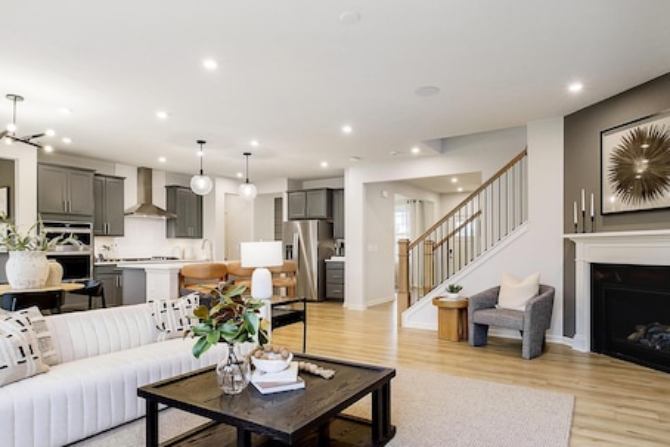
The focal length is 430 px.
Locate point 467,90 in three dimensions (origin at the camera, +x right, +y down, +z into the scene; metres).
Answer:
(1.28, -1.28, 4.20)

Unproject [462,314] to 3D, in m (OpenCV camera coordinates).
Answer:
(1.59, 1.15, 5.25)

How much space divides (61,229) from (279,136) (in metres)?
3.58

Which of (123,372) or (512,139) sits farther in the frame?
(512,139)

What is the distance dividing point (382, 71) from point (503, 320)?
9.38 feet

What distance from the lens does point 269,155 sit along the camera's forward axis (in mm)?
7068

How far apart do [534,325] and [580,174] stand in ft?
5.97

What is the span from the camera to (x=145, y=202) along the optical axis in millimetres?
7840

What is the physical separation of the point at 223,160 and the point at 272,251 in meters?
4.16

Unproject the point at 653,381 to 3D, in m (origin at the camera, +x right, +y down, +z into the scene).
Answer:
(2.70, 1.35, 3.54)

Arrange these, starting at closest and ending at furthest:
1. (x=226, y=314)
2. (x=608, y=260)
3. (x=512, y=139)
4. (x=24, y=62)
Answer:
(x=226, y=314) < (x=24, y=62) < (x=608, y=260) < (x=512, y=139)

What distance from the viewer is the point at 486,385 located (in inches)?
135

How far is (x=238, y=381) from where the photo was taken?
2104 mm

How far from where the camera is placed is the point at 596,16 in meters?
2.86

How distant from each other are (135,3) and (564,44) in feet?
9.80

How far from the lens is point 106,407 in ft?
8.23

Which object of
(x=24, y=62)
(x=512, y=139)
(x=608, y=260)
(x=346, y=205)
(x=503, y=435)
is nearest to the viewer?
(x=503, y=435)

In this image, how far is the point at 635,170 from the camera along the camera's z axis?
413 centimetres

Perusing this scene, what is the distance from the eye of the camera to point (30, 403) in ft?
7.08

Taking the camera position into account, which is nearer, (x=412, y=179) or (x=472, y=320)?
(x=472, y=320)

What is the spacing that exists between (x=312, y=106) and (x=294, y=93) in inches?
17.4

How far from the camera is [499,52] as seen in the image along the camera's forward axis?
3369 mm

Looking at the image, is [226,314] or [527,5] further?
[527,5]
